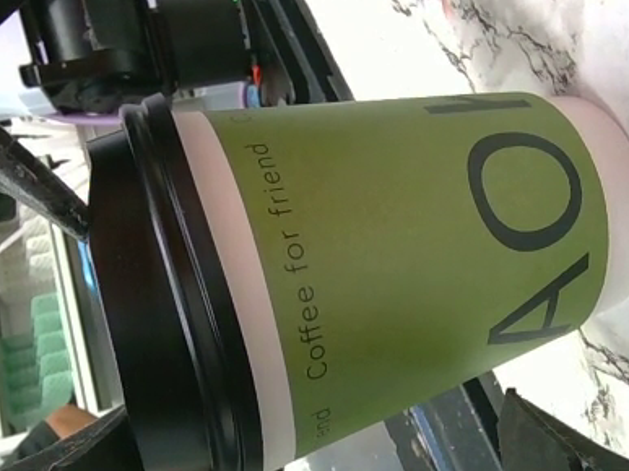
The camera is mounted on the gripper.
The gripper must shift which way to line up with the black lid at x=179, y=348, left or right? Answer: left
